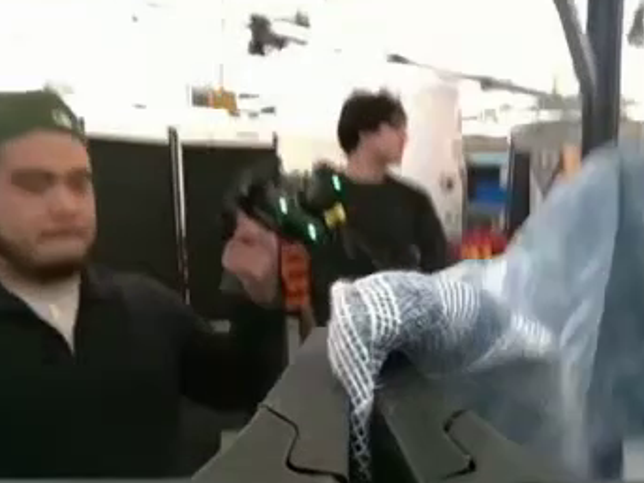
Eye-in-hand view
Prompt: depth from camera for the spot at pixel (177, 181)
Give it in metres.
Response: About 2.494 metres.

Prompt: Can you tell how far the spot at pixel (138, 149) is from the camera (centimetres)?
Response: About 233.9 centimetres.

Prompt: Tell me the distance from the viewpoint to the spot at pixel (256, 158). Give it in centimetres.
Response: Somewhere near 273.0 centimetres.

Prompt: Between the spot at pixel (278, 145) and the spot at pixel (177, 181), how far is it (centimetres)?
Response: Roughly 51.4 centimetres in a straight line.

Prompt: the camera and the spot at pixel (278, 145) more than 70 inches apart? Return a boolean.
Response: true

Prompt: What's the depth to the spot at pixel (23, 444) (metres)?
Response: The spot at pixel (23, 444) sits about 0.677 metres away.

